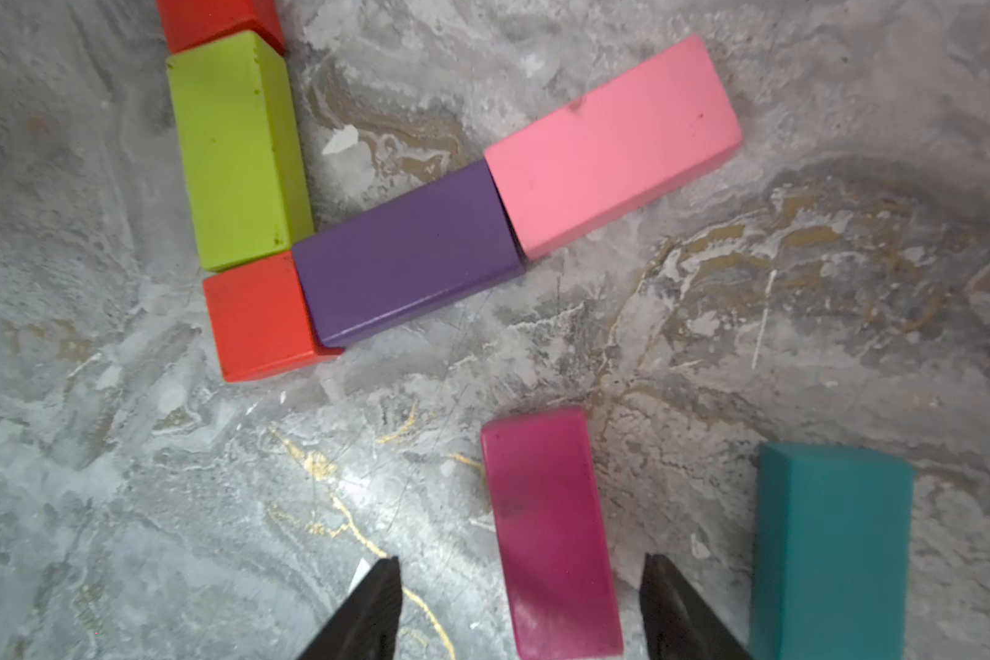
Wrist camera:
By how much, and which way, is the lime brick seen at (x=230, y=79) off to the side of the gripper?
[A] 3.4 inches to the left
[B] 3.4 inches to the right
A

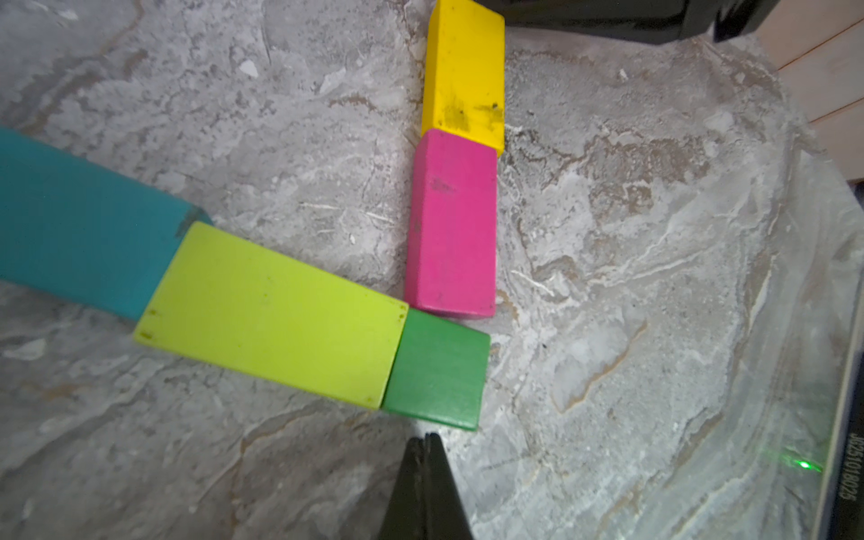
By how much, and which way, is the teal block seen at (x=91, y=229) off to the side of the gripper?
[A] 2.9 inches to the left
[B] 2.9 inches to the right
A

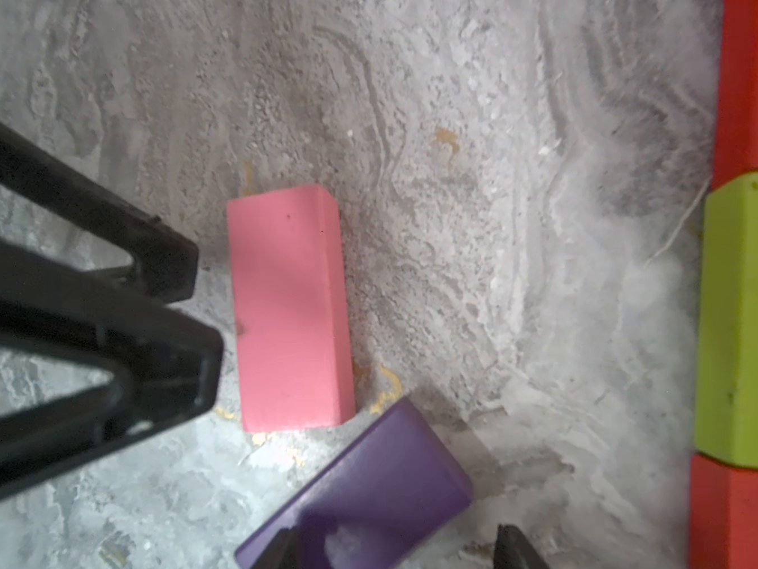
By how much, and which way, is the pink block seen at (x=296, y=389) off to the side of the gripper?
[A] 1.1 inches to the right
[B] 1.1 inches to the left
B

